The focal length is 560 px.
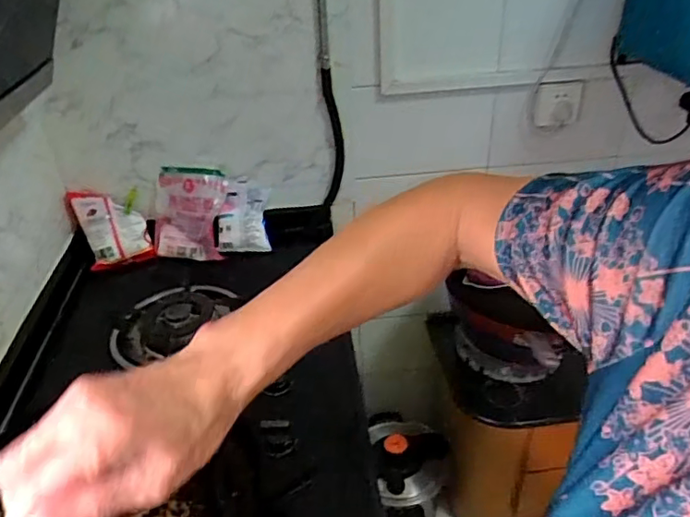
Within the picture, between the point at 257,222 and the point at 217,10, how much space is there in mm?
468

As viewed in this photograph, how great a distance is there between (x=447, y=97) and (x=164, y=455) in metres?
1.120

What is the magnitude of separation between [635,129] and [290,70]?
81.3 cm

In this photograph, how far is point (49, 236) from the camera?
1179mm

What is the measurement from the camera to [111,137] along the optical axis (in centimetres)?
130.1

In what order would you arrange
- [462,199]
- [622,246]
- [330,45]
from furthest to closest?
[330,45], [462,199], [622,246]

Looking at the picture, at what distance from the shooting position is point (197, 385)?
0.329 metres

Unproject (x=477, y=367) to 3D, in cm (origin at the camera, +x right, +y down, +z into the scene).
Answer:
(30.8, 25.5, 130.1)

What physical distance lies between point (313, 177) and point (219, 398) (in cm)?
106.8

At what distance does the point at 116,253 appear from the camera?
1.284 m

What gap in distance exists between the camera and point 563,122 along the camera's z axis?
4.268ft

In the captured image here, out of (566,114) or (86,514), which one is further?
(566,114)

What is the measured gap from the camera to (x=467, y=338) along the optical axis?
132.6 cm

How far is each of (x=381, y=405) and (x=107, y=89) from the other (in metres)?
1.154

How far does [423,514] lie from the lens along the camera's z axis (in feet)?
4.741

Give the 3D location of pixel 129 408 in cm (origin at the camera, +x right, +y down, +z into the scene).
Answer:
(-11.0, 7.7, 28.6)

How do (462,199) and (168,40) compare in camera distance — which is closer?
(462,199)

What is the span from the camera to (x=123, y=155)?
1313 millimetres

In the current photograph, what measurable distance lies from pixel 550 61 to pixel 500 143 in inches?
8.63

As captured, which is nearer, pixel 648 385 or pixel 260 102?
pixel 648 385

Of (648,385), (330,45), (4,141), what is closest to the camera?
(648,385)

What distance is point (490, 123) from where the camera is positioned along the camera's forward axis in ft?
4.274

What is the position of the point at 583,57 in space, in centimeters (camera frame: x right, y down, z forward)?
(50.7, -42.7, 118.8)
